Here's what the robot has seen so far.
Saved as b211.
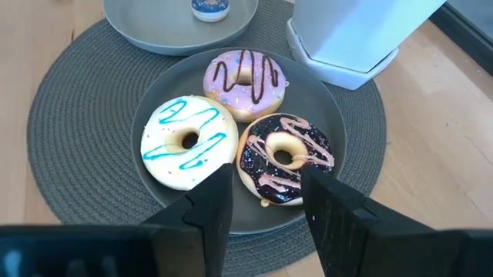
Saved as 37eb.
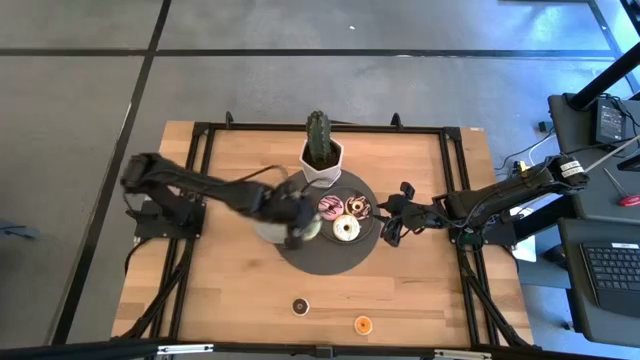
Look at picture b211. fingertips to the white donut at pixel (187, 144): 13.3 cm
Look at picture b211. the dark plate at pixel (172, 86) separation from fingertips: 19.7 cm
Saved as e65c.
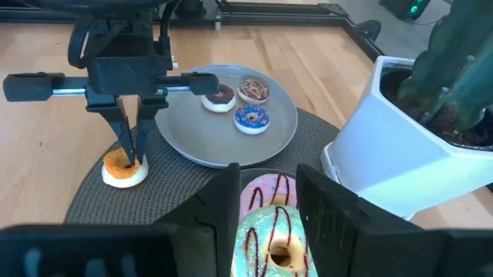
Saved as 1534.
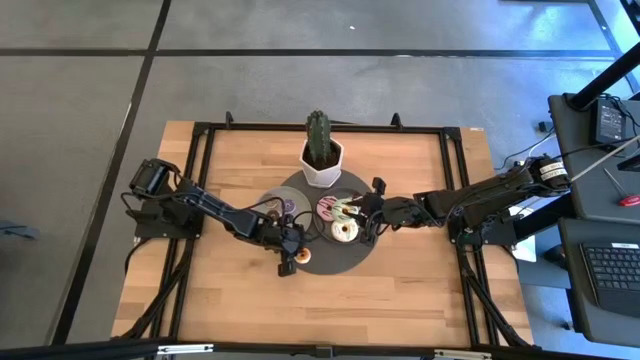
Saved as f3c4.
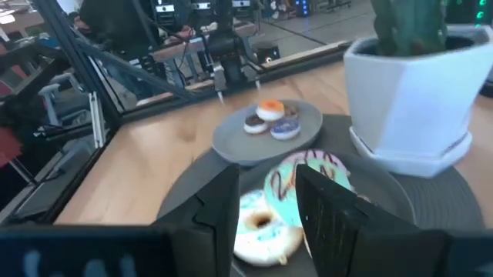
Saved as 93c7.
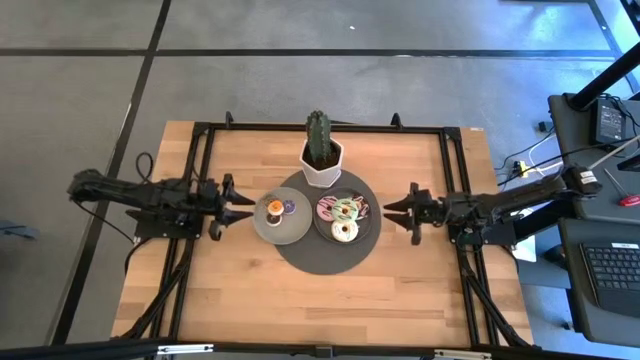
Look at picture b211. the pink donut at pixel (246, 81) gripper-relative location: 1.1 cm left; 2.2 cm up; 16.2 cm forward
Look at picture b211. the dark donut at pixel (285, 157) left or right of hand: right
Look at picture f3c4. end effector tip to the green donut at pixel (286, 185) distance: 14.0 cm
